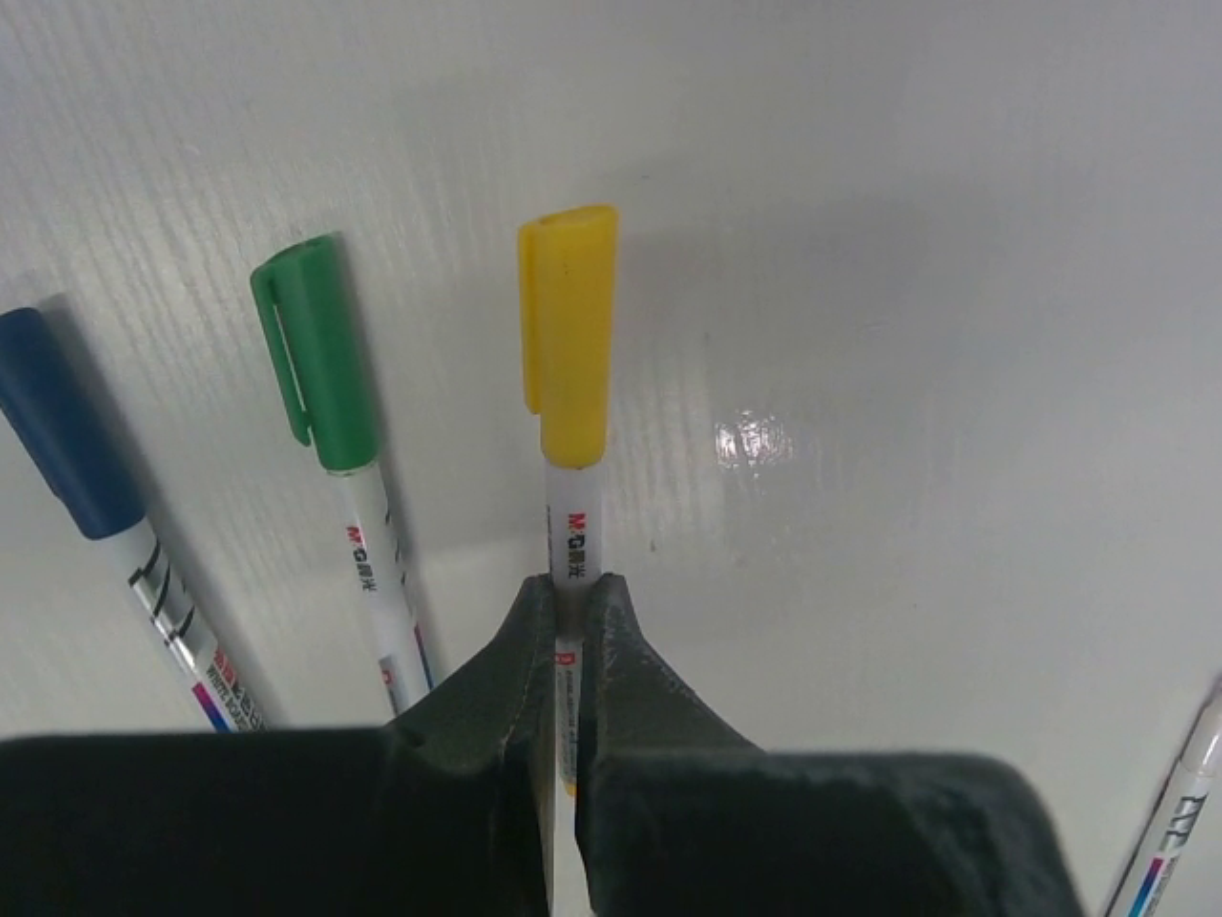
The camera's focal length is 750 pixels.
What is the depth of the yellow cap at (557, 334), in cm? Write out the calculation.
Actual size ≈ 1.4 cm
Opposite edges: (522, 332), (610, 337)
Size in pixels = sqrt((610 - 522)^2 + (337 - 332)^2) = 88 px
Distance from the camera = focal length * actual size / size in pixels = 750 * 1.4 / 88 = 11.9 cm
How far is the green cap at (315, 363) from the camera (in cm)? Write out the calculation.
Actual size ≈ 4.1 cm
Opposite edges: (291, 247), (338, 471)
Size in pixels = sqrt((338 - 291)^2 + (471 - 247)^2) = 229 px
Distance from the camera = focal length * actual size / size in pixels = 750 * 4.1 / 229 = 13.4 cm
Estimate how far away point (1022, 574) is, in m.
0.20
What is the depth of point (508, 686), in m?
0.09
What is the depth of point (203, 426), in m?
0.14
